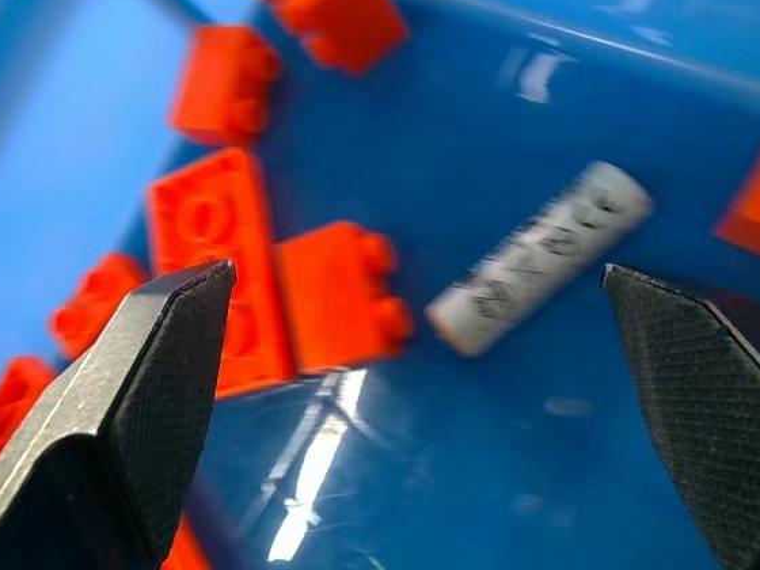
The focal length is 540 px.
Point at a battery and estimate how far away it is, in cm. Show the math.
Position in the image: (540, 259)
Endpoints: (444, 341), (633, 178)
Apparent span = sqrt((633 - 444)^2 + (341 - 178)^2) = 250 px
Actual span ≈ 5.0 cm
Depth = focal length * actual span / apparent span = 540 * 5.0 / 250 = 10.8 cm
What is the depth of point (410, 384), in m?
0.119
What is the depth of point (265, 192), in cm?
14.5
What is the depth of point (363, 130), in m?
0.137
